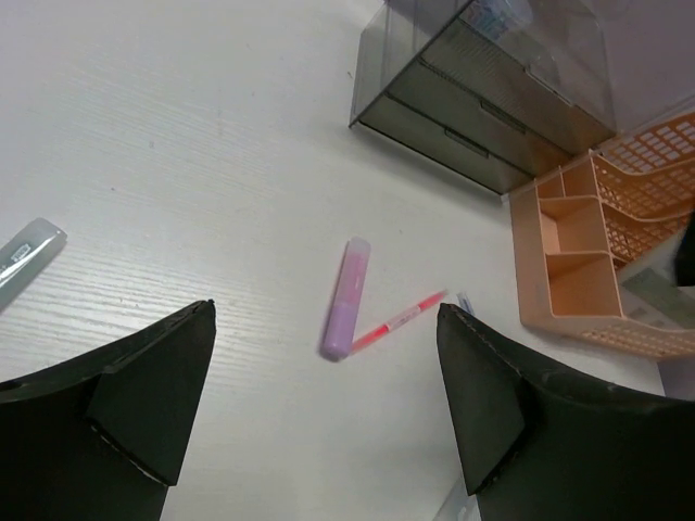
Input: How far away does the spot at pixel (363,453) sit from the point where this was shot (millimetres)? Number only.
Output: 356
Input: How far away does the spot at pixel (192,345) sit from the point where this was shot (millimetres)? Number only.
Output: 128
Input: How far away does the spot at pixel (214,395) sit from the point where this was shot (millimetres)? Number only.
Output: 310
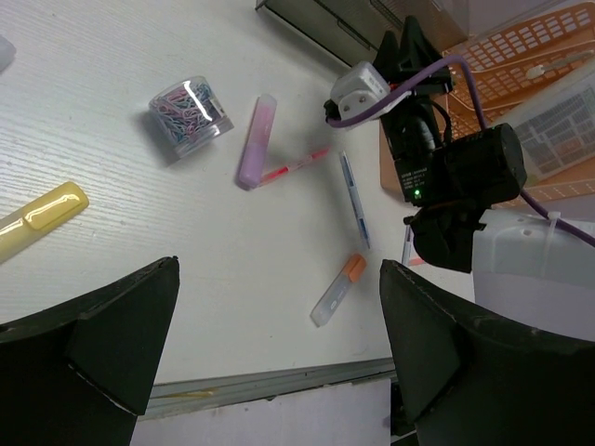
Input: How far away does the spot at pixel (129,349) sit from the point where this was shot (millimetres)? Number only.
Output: 106
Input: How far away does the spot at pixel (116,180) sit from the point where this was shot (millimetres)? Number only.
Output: 309
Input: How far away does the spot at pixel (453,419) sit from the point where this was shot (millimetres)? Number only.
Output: 81
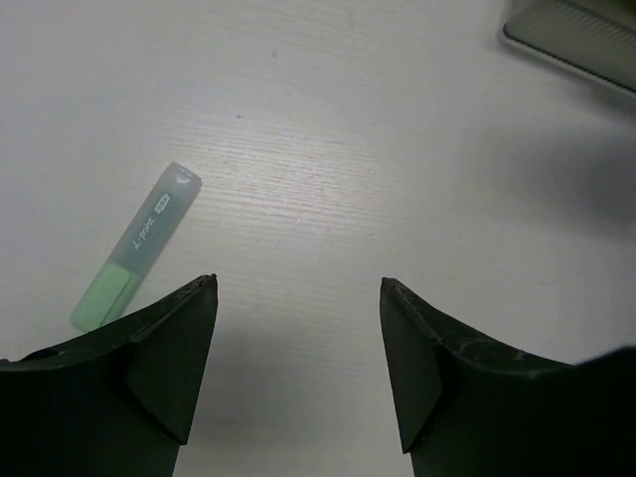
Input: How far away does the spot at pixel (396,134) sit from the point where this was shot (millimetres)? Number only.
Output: 286
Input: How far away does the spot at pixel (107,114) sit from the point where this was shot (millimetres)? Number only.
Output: 248
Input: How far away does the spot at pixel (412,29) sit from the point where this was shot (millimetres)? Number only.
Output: 291
